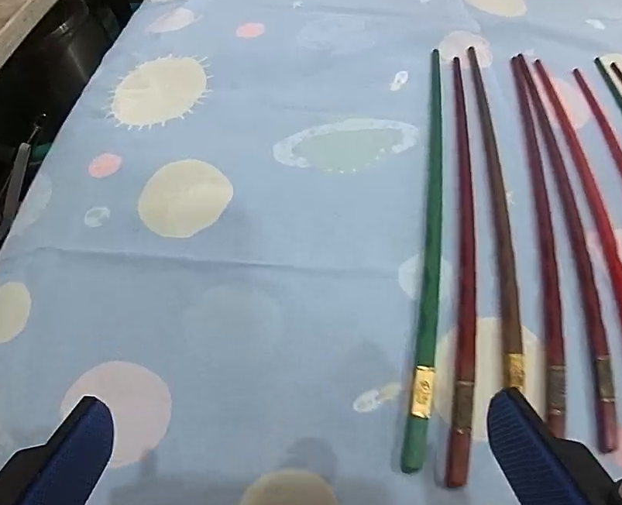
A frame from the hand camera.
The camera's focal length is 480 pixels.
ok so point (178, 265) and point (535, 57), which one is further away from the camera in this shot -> point (535, 57)
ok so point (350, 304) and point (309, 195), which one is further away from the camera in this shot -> point (309, 195)
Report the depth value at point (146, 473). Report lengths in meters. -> ~0.160 metres
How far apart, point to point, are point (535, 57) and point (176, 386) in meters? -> ~0.287 metres
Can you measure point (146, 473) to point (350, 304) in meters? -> ~0.106 metres
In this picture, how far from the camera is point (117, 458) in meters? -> ~0.163 metres
